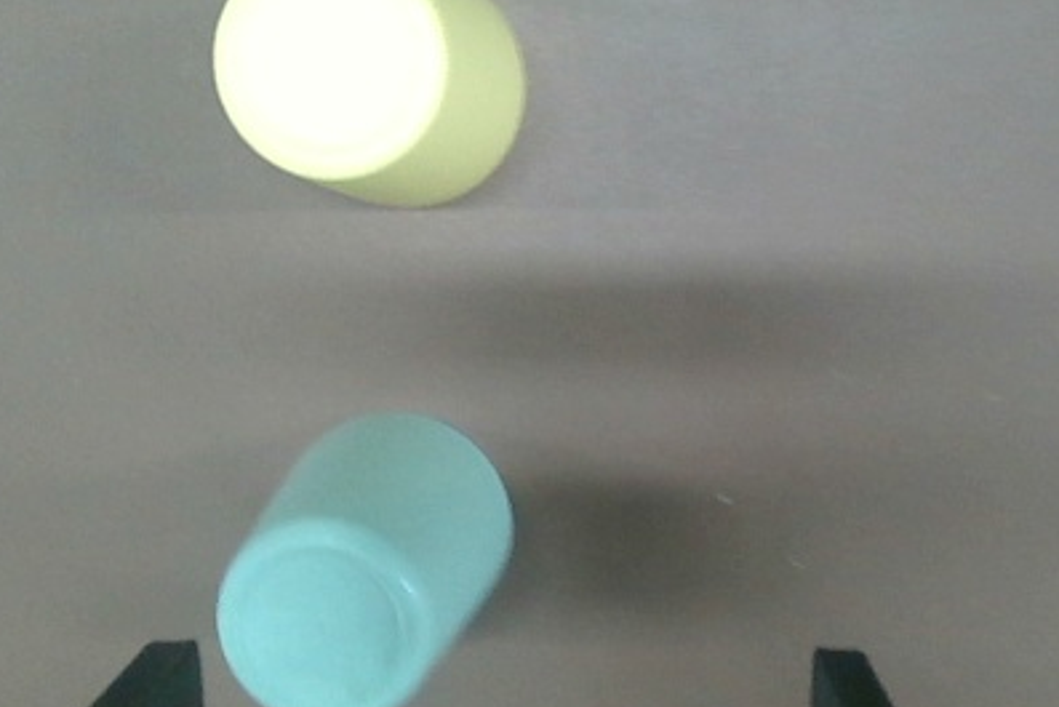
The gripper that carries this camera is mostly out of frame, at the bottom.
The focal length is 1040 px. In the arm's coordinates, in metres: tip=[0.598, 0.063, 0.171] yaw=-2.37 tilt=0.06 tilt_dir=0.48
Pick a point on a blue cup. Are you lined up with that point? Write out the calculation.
Blue cup: at (380, 545)
Where the gripper would land: (578, 428)
Error right in the picture ≈ -0.046 m
Error up in the picture ≈ -0.011 m
Picture right, in the arm's axes = (cos(yaw), sin(yaw)) = (cos(-2.37), sin(-2.37)) = (-0.717, -0.697)
Picture up, in the arm's axes = (-sin(yaw), cos(yaw)) = (0.697, -0.717)
Move = error right · picture right + error up · picture up = -0.046 · (-0.717, -0.697) + (-0.011) · (0.697, -0.717) = (0.025, 0.040) m
Target = tip + move = (0.598, 0.063) + (0.025, 0.040) = (0.623, 0.103) m
Distance to move = √(0.025² + 0.040²) = 0.047 m
Lined up (within 0.02 m)? 0.047 ≥ 0.02, so no
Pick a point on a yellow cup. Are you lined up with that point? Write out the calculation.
Yellow cup: at (369, 68)
Where the gripper would land: (578, 428)
Error right in the picture ≈ -0.043 m
Error up in the picture ≈ 0.106 m
Picture right, in the arm's axes = (cos(yaw), sin(yaw)) = (cos(-2.37), sin(-2.37)) = (-0.717, -0.697)
Picture up, in the arm's axes = (-sin(yaw), cos(yaw)) = (0.697, -0.717)
Move = error right · picture right + error up · picture up = -0.043 · (-0.717, -0.697) + 0.106 · (0.697, -0.717) = (0.105, -0.046) m
Target = tip + move = (0.598, 0.063) + (0.105, -0.046) = (0.703, 0.017) m
Distance to move = √(0.105² + (-0.046)²) = 0.115 m
Lined up (within 0.02 m)? 0.115 ≥ 0.02, so no
